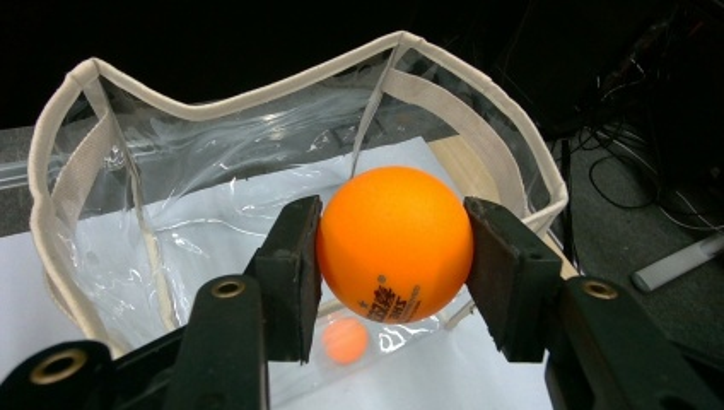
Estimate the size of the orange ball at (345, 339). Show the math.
Real size ≈ 4.0 cm
Opposite edges: (329, 357), (360, 325)
Size in the image = √((360 − 329)² + (357 − 325)²) = 45 px
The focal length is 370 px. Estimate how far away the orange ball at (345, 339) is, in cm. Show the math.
Distance = focal length × real size / size in the image = 370 × 4.0 / 45 = 32.9 cm
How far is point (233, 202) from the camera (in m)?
0.408
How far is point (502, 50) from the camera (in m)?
1.375
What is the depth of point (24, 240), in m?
0.348
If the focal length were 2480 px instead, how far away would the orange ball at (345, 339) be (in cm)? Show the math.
Distance = focal length × real size / size in the image = 2480 × 4.0 / 45 = 220.4 cm
